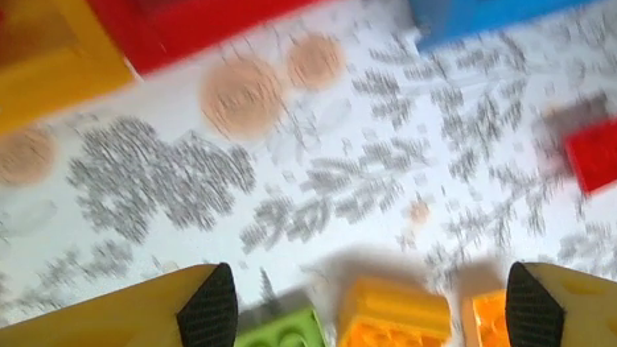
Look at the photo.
Operator: To avoid a collision with the red bin @ (x=241, y=4), should the gripper sidestep left or right?
Robot: Right
Operator: With the red bin @ (x=241, y=4) as the reference, is the yellow bin @ (x=16, y=89) to its left or right in the image?
Robot: Left
Operator: For the red bin @ (x=241, y=4) to reach the yellow bin @ (x=16, y=89), which vertical direction in the image does it need to move?
Robot: Down
